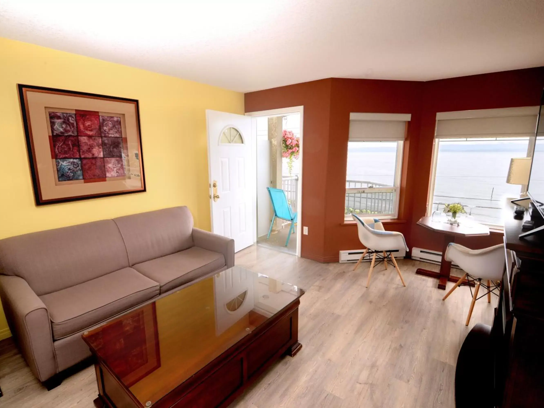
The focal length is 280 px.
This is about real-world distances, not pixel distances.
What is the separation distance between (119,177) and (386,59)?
9.16 ft

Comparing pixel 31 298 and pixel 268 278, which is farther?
pixel 268 278

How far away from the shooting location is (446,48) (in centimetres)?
230

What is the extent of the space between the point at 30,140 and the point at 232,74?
1932 millimetres

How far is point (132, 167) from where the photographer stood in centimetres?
281

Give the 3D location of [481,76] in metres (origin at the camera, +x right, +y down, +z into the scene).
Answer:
(2.28, -1.40, 3.05)

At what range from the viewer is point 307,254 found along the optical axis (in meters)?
3.77

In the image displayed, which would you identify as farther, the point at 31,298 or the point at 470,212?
the point at 470,212

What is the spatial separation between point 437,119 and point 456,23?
5.56 feet

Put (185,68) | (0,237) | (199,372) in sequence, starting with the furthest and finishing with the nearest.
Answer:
(185,68)
(0,237)
(199,372)

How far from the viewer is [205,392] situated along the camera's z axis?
139cm

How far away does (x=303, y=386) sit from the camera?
5.78 ft

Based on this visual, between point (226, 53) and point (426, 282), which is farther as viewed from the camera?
point (426, 282)

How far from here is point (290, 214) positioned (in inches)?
168

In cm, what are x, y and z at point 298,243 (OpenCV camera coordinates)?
(36, 55, 381)

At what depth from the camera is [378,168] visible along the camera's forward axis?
3.74 meters

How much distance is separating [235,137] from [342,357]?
2878 mm

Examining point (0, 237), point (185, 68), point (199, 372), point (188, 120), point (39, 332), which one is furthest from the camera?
point (188, 120)

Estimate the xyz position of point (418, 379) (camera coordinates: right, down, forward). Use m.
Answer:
(0.96, 1.15, 1.82)

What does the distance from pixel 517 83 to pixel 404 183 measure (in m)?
1.47

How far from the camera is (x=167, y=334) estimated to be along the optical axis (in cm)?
159

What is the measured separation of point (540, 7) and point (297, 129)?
3.62 meters

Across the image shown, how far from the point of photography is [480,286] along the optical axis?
309 cm
